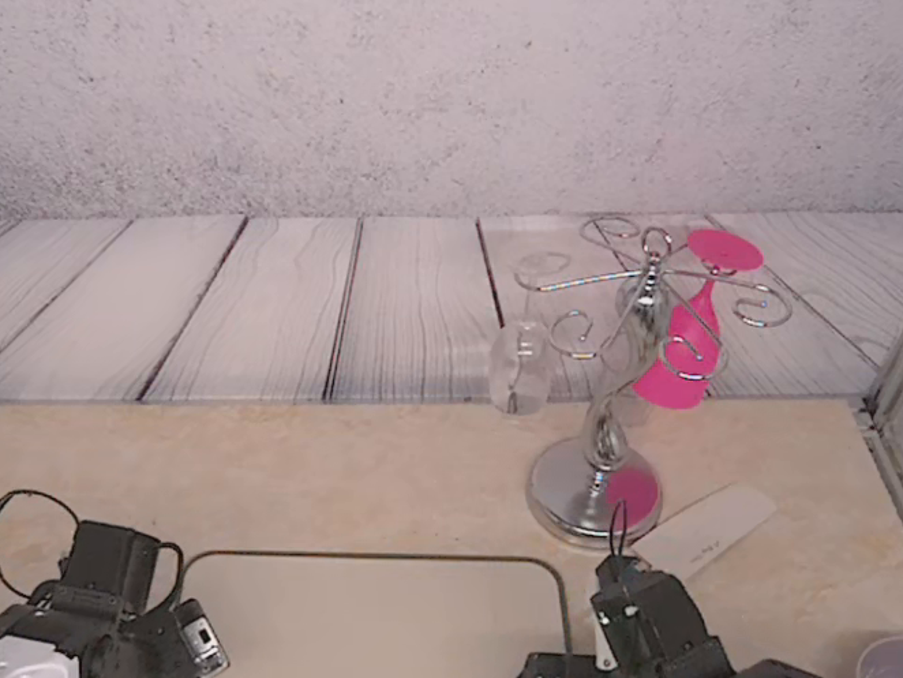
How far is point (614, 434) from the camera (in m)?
1.071
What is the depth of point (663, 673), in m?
0.686
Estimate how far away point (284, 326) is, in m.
1.191
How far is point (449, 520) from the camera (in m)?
1.132
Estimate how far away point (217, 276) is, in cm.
113.8
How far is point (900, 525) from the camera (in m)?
1.132
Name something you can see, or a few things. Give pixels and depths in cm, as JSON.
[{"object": "chrome cup holder stand", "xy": [596, 493], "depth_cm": 113.1}, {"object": "clear plastic cup", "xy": [519, 364], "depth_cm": 108.7}, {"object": "pink plastic cup", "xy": [694, 339], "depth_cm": 102.6}]
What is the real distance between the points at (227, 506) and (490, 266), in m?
0.392
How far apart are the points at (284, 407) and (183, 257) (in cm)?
23.1
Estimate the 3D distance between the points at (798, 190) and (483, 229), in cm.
32.4
